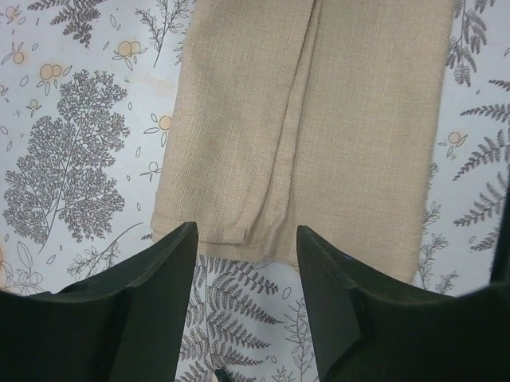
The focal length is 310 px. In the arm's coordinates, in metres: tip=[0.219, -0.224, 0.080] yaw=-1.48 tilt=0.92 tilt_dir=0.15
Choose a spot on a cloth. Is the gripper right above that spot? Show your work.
Cloth: at (305, 121)
Spot straight below the gripper: (252, 225)
Error right in the image ≈ 0.034 m
Error up in the image ≈ 0.068 m
Image right, in the arm's axes = (cos(yaw), sin(yaw)) = (cos(-1.48), sin(-1.48)) = (0.091, -0.996)
Image up, in the arm's axes = (-sin(yaw), cos(yaw)) = (0.996, 0.091)
Move = error right · image right + error up · image up = 0.034 · (0.091, -0.996) + 0.068 · (0.996, 0.091) = (0.071, -0.028) m
Target = tip + move = (0.219, -0.224) + (0.071, -0.028) = (0.290, -0.252) m
Length of the move = √(0.071² + (-0.028)²) = 0.076 m
Lined up (within 0.02 m)? 0.076 ≥ 0.02, so no
